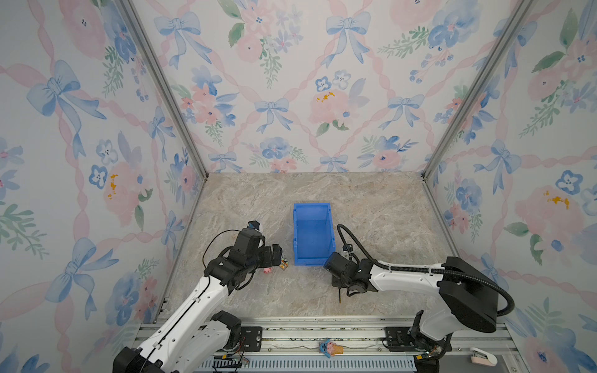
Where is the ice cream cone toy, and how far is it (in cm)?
(329, 348), 71.3 cm
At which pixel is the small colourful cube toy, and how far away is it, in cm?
(284, 264), 89.3 cm
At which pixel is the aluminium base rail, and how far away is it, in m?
(339, 344), 0.748 m
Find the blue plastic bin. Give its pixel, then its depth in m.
(314, 239), 0.996 m
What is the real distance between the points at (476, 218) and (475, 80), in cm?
52.5
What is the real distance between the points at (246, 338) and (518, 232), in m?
0.930
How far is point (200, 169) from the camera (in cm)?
120.3
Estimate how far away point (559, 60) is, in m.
0.615
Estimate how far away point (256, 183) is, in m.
1.188
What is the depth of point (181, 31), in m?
0.765
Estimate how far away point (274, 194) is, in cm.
114.2
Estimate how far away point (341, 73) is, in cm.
87.8
